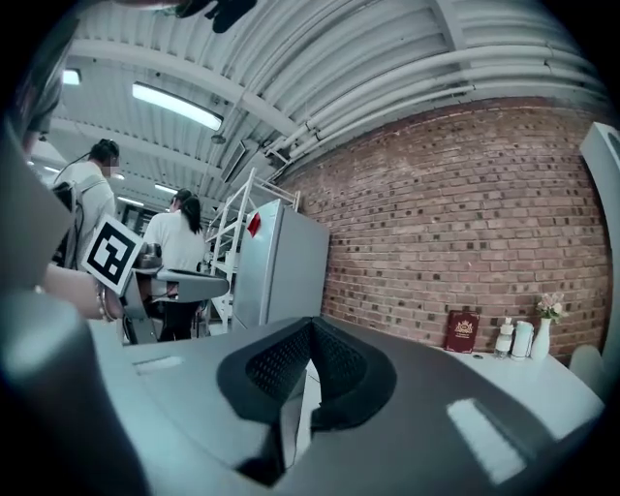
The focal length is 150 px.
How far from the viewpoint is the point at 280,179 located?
2.30 meters

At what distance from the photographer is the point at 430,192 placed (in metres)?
0.77

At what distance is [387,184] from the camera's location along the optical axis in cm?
100.2

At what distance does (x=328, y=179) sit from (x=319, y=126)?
599 millimetres

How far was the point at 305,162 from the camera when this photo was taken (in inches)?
73.62

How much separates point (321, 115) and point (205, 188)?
3714 millimetres

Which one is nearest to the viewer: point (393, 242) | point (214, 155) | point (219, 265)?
point (393, 242)

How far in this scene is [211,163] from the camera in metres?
2.40

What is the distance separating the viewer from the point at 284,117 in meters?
1.41

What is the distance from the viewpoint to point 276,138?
71.56 inches

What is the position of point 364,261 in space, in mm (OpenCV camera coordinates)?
(385, 113, 1026)

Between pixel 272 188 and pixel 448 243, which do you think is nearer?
pixel 448 243

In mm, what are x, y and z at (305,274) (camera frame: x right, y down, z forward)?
(-44, 203, 1009)

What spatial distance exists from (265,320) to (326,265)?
0.68 m

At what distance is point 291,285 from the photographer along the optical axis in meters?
0.91

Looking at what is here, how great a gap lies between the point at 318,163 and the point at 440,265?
1.64 meters

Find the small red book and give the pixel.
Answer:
(462, 330)

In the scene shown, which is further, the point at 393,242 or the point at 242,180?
the point at 242,180
